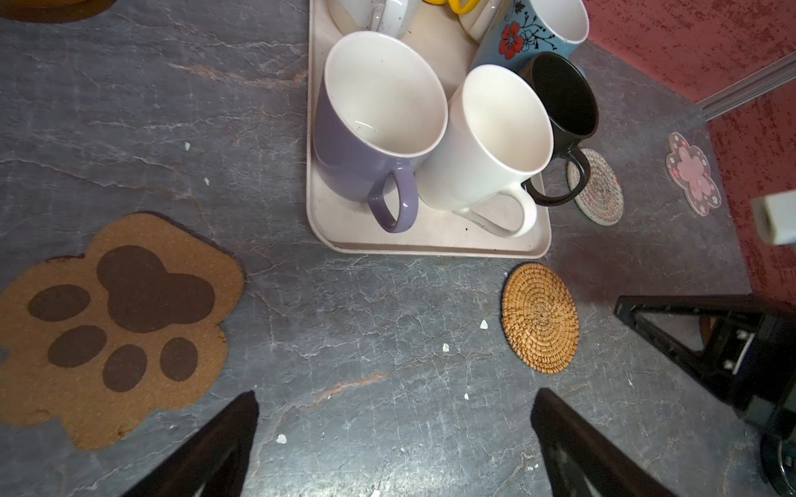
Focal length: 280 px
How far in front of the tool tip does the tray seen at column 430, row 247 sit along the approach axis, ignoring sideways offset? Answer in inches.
approximately 7.0 inches
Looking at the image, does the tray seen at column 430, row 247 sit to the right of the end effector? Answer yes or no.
yes
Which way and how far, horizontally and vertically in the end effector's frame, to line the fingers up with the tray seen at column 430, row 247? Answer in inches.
right 1.4 inches, down 1.3 inches
